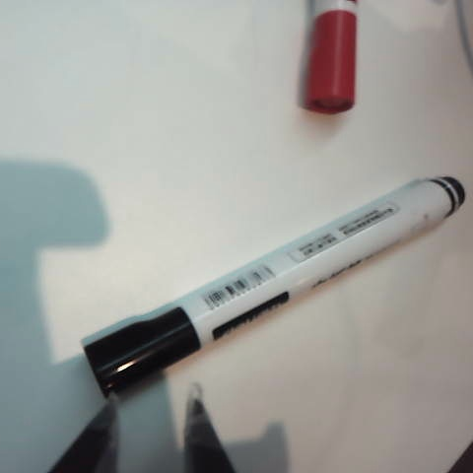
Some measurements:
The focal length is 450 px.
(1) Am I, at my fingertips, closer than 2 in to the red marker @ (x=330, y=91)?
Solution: No.
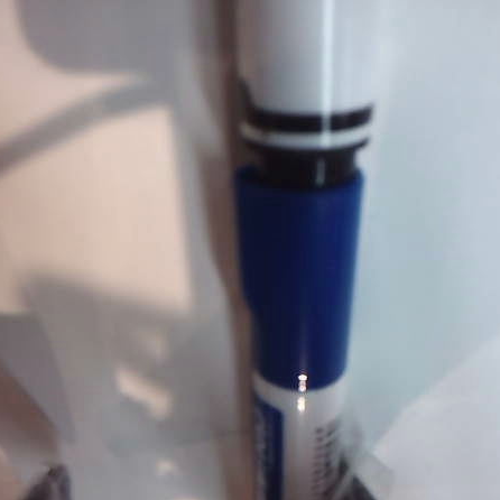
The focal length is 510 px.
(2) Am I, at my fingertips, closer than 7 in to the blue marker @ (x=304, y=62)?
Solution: Yes.
